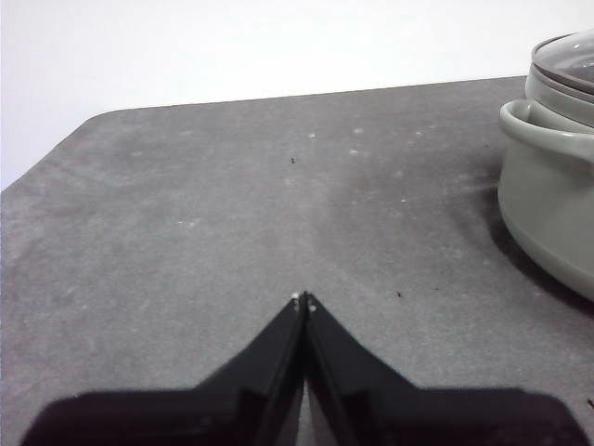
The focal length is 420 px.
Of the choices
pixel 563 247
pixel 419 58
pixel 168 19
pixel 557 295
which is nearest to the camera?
pixel 563 247

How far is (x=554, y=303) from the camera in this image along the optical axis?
288mm

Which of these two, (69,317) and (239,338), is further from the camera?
(69,317)

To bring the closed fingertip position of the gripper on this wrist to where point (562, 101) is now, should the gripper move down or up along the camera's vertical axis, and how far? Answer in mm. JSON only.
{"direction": "up", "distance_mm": 98}

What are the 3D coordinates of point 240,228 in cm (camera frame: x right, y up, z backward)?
(-6.0, -0.4, -39.7)

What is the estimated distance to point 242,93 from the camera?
2.454 ft

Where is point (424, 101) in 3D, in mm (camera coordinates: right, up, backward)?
(192, 194, -674)

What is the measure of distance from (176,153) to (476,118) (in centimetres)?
41.7

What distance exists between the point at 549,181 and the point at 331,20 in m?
0.544

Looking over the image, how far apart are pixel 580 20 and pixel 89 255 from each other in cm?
84.6

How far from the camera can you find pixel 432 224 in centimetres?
38.1

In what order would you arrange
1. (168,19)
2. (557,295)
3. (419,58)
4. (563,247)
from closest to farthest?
(563,247), (557,295), (168,19), (419,58)

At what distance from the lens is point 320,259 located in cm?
34.9

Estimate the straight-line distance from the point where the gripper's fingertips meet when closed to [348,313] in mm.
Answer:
169

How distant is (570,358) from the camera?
25.0 cm

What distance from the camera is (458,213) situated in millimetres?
393

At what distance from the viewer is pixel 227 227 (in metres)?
0.401

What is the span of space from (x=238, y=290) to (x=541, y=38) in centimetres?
72.9

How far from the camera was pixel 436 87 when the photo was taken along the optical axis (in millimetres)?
733

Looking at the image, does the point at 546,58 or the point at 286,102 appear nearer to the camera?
the point at 546,58

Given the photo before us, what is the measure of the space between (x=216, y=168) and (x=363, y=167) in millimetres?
177

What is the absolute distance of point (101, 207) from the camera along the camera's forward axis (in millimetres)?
452

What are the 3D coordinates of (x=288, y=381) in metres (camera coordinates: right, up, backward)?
(-0.004, -0.036, -0.096)

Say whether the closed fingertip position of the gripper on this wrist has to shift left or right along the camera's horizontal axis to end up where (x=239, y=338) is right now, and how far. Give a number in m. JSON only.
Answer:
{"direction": "left", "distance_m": 0.043}

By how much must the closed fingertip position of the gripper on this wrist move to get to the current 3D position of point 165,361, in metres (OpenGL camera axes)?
(-0.089, -0.062, -0.139)

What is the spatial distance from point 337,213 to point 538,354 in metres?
0.208

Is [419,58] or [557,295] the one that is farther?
[419,58]
